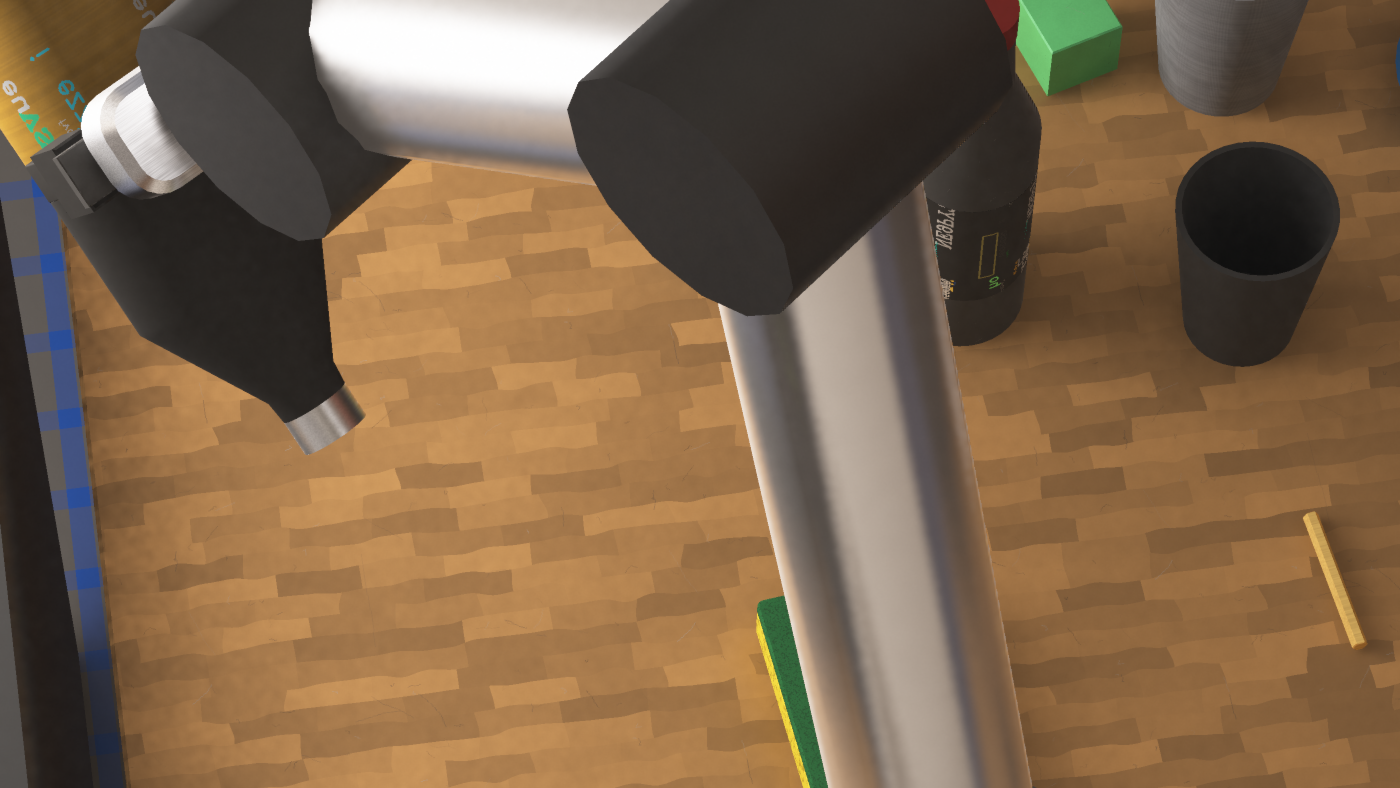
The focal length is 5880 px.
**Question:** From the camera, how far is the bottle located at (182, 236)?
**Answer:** Somewhere near 2.35 metres.

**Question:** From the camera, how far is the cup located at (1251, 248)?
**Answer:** Somewhere near 2.69 metres.

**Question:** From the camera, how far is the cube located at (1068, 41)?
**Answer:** Somewhere near 2.73 metres.

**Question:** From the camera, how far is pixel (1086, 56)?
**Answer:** Somewhere near 2.75 metres.

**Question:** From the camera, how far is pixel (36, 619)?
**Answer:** Somewhere near 2.85 metres.

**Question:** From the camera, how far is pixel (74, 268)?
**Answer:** Somewhere near 2.71 metres.

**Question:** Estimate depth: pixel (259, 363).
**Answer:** Looks like 2.38 metres.

